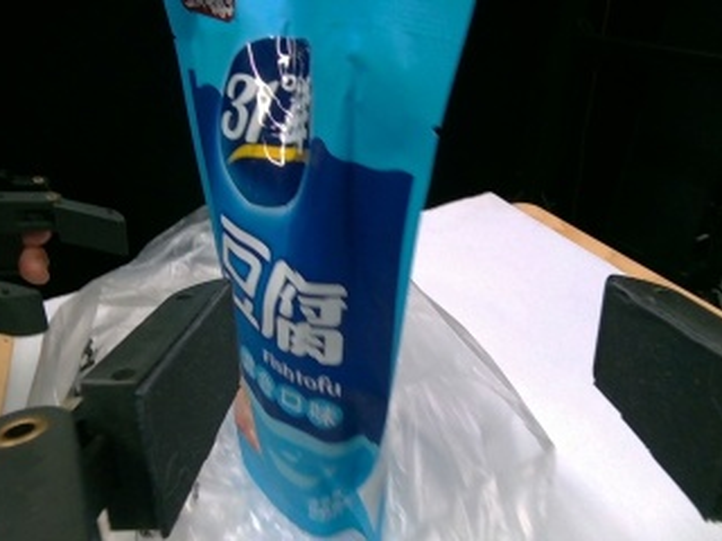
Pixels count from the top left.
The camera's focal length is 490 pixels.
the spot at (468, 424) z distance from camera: 30.2 centimeters
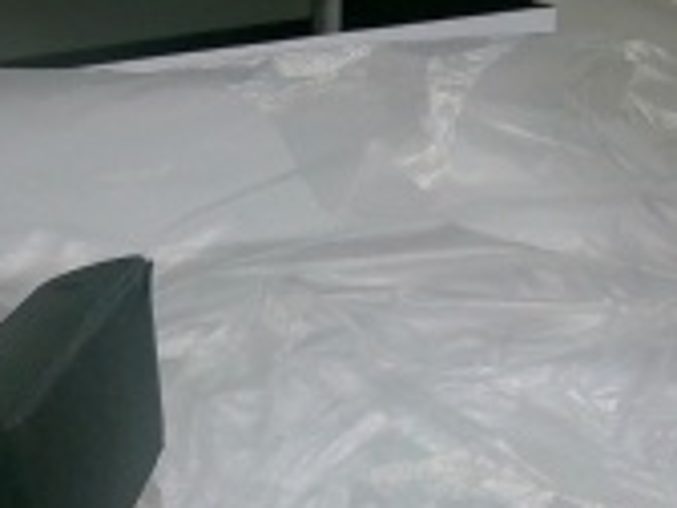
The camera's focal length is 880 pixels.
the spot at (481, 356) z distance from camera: 27.1 centimeters
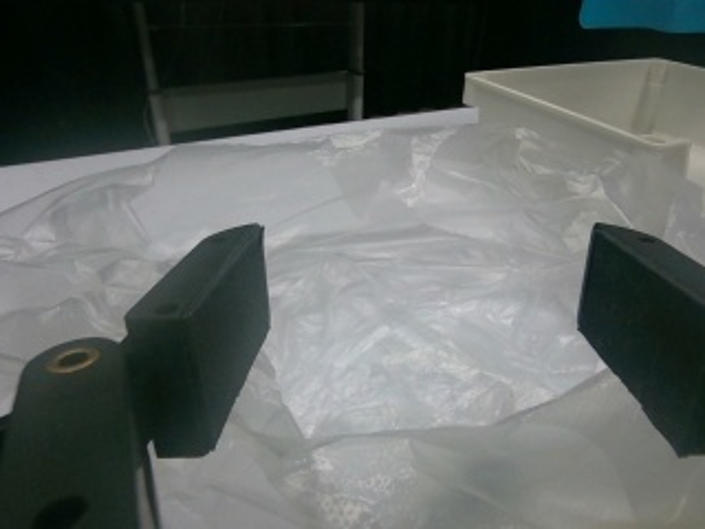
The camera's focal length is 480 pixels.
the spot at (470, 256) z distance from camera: 30.5 centimeters
